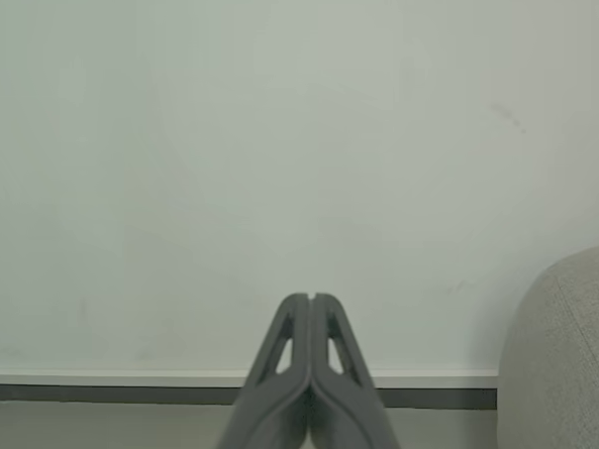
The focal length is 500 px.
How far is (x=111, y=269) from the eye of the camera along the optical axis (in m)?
0.74

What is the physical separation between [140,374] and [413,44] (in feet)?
2.15

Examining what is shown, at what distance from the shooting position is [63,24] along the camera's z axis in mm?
609

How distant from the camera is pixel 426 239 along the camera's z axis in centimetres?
62.7

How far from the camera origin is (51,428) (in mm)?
819

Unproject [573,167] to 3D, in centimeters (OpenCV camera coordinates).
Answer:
(30.7, -6.4, 55.6)

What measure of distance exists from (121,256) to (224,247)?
6.40 inches

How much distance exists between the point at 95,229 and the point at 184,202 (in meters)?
0.15

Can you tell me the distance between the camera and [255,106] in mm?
602

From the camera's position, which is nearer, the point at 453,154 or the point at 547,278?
the point at 547,278

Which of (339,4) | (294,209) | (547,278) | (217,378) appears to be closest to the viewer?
(547,278)

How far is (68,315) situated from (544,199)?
2.383ft

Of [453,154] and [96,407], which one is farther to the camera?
[96,407]

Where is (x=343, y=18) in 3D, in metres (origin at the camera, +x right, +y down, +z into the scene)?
(0.045, -0.218, 0.546)

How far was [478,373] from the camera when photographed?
2.260 ft

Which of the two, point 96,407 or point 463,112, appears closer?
point 463,112

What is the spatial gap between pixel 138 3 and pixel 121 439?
0.64 meters

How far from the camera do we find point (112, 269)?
744 mm

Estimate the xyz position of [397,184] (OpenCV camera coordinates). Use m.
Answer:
(0.115, -0.049, 0.605)

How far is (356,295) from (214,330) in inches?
9.19

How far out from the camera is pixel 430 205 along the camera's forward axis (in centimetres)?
60.8

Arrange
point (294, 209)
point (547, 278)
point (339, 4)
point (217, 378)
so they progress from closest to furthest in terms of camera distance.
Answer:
point (547, 278)
point (339, 4)
point (294, 209)
point (217, 378)

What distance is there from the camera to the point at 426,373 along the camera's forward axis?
0.71 meters
